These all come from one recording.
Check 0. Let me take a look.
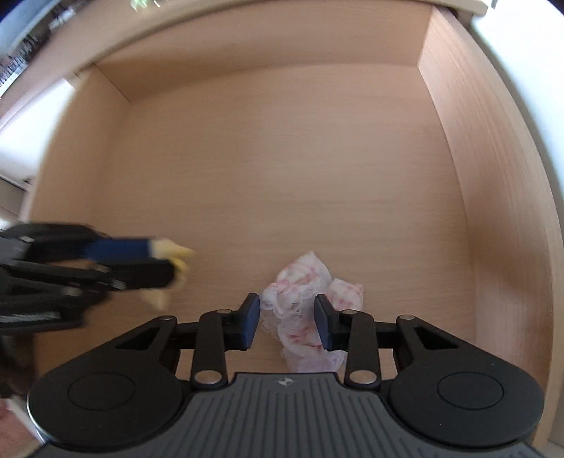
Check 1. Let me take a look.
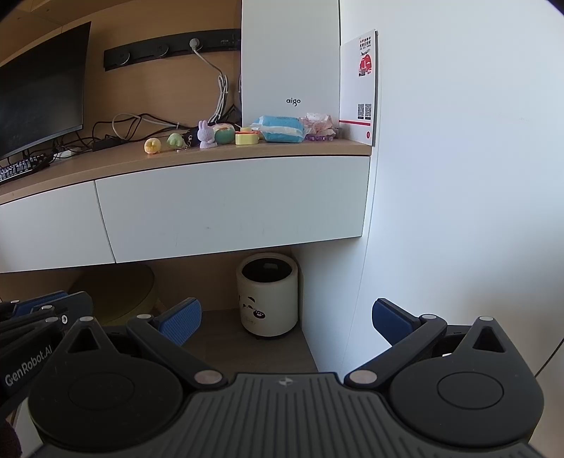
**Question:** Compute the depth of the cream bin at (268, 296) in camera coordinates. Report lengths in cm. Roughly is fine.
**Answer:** 89

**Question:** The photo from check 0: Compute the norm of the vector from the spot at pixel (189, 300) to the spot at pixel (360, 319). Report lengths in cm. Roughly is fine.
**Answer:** 15

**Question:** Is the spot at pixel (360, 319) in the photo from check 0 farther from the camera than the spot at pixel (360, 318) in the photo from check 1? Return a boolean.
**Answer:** false

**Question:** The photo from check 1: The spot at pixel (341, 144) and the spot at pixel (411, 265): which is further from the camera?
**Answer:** spot at pixel (341, 144)

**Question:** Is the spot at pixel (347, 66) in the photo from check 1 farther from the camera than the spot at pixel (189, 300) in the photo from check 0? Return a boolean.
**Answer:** true

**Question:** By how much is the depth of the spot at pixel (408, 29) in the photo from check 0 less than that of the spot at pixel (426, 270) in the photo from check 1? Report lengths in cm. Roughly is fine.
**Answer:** 15

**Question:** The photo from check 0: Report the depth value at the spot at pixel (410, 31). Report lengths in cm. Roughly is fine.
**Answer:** 17

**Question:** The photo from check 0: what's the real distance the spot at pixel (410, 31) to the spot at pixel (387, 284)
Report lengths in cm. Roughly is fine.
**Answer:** 23

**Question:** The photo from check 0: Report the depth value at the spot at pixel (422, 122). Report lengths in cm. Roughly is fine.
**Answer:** 21

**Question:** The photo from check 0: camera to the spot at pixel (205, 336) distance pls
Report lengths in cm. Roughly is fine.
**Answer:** 8

